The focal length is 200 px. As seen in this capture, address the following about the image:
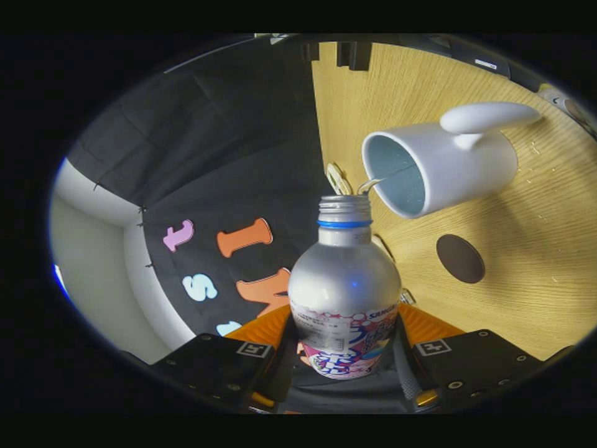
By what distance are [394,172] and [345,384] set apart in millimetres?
1028

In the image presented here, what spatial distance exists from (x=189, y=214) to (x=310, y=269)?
2.942 feet

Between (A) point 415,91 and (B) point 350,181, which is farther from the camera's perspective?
(B) point 350,181

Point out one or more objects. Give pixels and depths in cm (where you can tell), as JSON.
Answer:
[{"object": "white cup", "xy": [438, 165]}, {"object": "dark round coaster", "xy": [460, 258], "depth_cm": 15.5}, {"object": "silver bottle", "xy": [344, 280], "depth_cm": 8.1}, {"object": "wooden table", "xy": [556, 249]}]

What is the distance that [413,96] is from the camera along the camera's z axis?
112 mm

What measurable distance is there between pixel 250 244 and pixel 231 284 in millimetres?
208

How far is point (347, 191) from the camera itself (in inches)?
18.69

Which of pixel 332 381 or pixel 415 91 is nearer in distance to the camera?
pixel 415 91

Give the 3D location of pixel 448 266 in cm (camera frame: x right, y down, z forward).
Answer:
(17.1, 5.6, 18.5)

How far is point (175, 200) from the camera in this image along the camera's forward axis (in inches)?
32.89

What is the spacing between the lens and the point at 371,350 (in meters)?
0.09

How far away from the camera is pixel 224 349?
6.9 cm

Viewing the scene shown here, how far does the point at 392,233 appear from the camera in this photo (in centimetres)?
31.8

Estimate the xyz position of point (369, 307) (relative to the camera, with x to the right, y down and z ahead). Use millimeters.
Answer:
(30, 42, 78)

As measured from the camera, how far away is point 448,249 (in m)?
0.17

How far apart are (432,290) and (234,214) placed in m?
0.74

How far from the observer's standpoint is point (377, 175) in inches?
4.14
